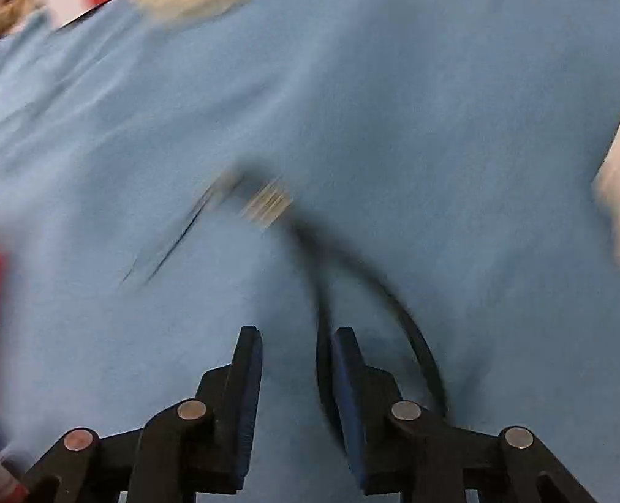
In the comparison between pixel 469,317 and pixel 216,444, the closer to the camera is pixel 216,444.
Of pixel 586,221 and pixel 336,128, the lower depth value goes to pixel 586,221.
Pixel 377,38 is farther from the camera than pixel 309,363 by 1 in.
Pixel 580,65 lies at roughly 4 in from the camera.
